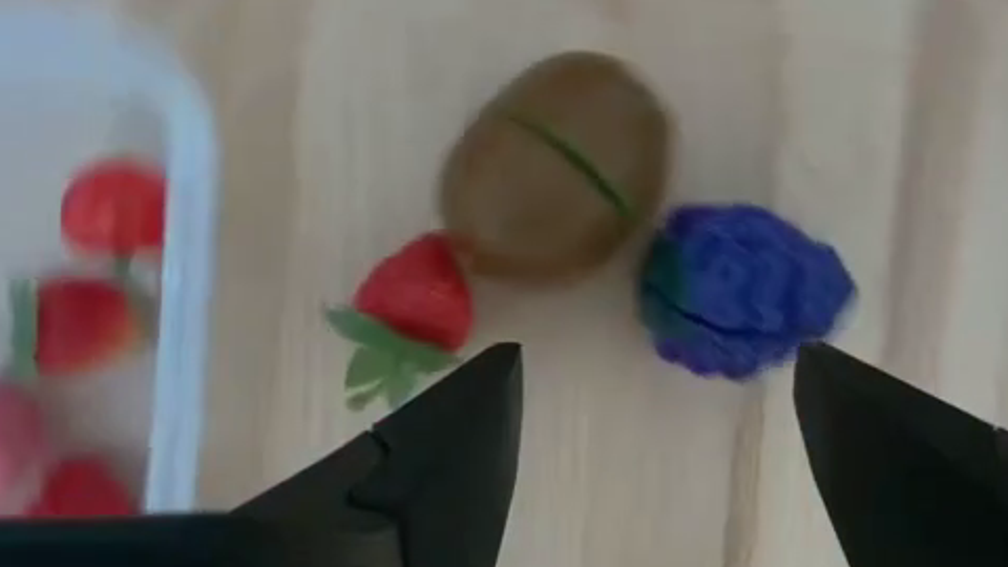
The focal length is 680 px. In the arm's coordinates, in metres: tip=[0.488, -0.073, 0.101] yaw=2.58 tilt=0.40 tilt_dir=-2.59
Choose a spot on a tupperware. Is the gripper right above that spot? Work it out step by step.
Tupperware: pixel (185, 276)
Going straight down, the gripper lands at: (578, 326)
Gap right in the picture ≈ -0.110 m
Gap up in the picture ≈ 0.016 m
Picture right, in the arm's axes = (cos(yaw), sin(yaw)) = (cos(2.58), sin(2.58)) = (-0.846, 0.533)
Picture up, in the arm's axes = (-sin(yaw), cos(yaw)) = (-0.533, -0.846)
Move = gap right × picture right + gap up × picture up = -0.110 × (-0.846, 0.533) + 0.016 × (-0.533, -0.846) = (0.085, -0.072) m
Target = tip + move = (0.488, -0.073) + (0.085, -0.072) = (0.573, -0.145) m
Length of the move = √(0.085² + (-0.072)²) = 0.111 m
Lined up (within 0.02 m)? 0.111 ≥ 0.02, so no
